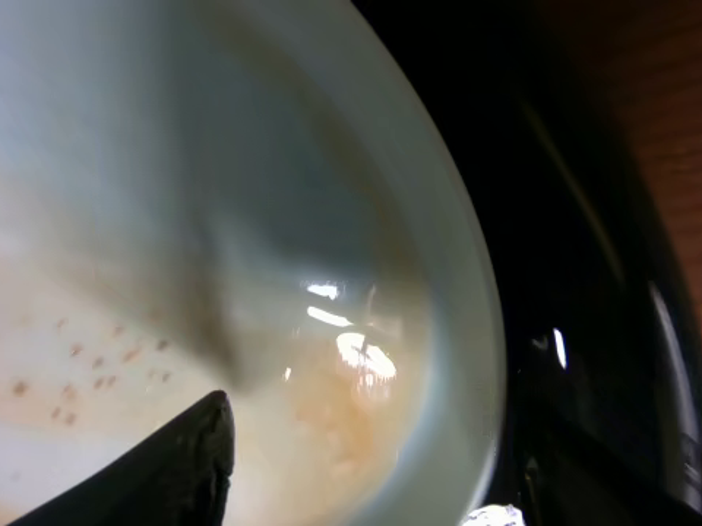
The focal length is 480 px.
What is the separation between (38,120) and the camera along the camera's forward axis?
0.09 meters

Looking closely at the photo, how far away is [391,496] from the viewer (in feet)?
0.38

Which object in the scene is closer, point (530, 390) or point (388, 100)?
point (388, 100)

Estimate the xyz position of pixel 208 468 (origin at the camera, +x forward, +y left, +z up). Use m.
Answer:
(0.079, 0.023, -0.034)

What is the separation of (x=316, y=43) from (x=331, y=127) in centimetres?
1.4

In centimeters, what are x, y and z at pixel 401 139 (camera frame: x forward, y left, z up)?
(8.3, -0.9, 2.2)

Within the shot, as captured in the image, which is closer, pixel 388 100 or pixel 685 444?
pixel 388 100

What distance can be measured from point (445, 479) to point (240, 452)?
0.05 metres

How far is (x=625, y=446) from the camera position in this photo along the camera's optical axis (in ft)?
0.36

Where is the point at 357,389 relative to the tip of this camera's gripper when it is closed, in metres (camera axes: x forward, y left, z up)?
(0.011, 0.002, 0.006)

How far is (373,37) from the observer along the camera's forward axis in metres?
0.08

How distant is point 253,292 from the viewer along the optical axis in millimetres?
100

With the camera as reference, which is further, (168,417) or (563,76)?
(168,417)

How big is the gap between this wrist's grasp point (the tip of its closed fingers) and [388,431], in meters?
0.02

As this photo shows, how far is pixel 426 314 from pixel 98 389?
3.16 inches

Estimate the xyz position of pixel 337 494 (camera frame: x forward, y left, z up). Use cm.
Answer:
(11.9, 0.3, -5.8)

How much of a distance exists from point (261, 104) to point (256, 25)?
13 mm

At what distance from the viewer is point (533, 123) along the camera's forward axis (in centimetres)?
8.0

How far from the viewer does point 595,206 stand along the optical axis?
0.279 ft

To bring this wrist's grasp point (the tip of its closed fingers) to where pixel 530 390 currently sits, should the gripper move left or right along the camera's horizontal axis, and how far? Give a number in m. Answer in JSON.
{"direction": "right", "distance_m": 0.037}

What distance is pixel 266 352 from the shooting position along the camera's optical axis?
0.11 m

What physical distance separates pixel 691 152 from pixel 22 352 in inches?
5.70

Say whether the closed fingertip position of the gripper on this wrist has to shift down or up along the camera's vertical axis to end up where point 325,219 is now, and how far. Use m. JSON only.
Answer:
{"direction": "up", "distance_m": 0.043}

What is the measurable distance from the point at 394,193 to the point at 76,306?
0.243 ft

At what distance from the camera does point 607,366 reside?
0.10 meters
